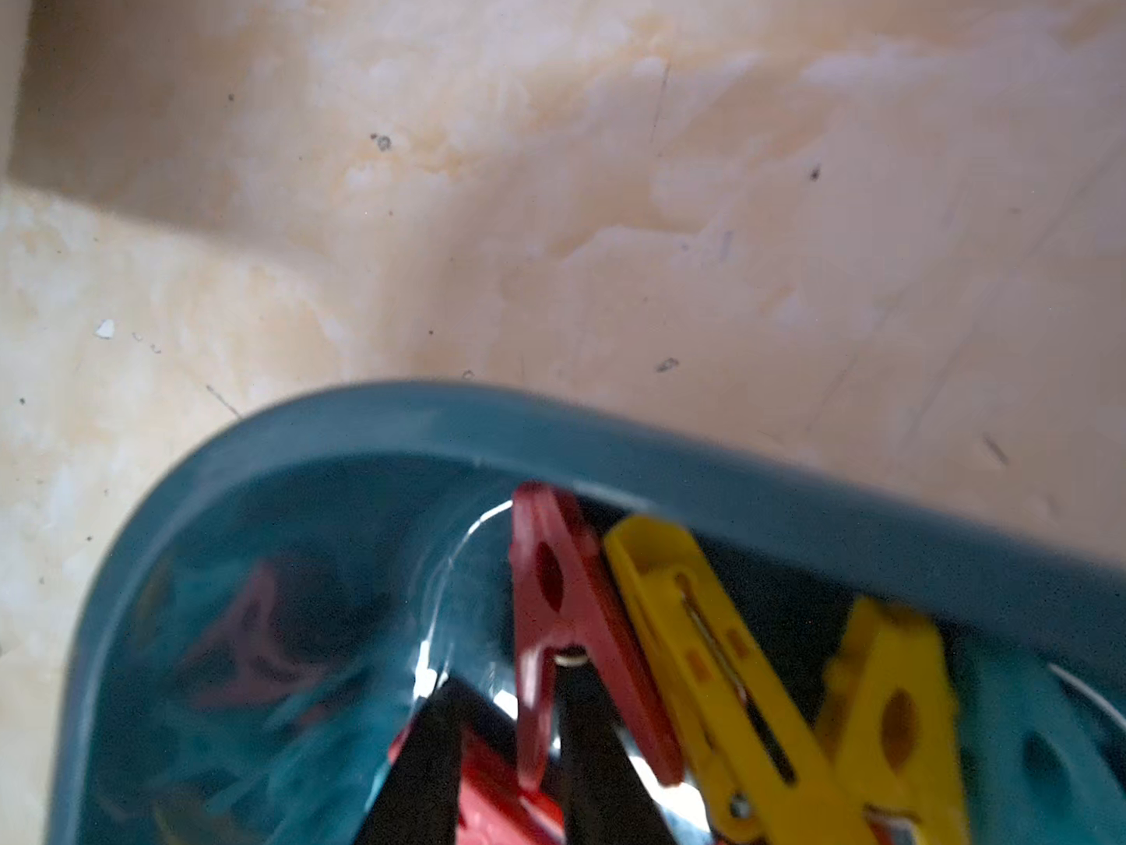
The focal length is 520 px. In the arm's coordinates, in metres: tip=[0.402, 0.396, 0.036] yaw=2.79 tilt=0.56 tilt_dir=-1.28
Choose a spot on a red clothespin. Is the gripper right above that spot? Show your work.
Red clothespin: at (552, 582)
Spot straight below the gripper: (537, 728)
Gap right in the image ≈ 0.004 m
Gap up in the image ≈ 0.028 m
Image right, in the arm's axes = (cos(yaw), sin(yaw)) = (cos(2.79), sin(2.79)) = (-0.939, 0.344)
Image up, in the arm's axes = (-sin(yaw), cos(yaw)) = (-0.344, -0.939)
Move = gap right × image right + gap up × image up = 0.004 × (-0.939, 0.344) + 0.028 × (-0.344, -0.939) = (-0.013, -0.025) m
New position = tip + move = (0.402, 0.396) + (-0.013, -0.025) = (0.389, 0.371) m
Distance to move = √((-0.013)² + (-0.025)²) = 0.028 m
Lined up (within 0.02 m)? 0.028 ≥ 0.02, so no
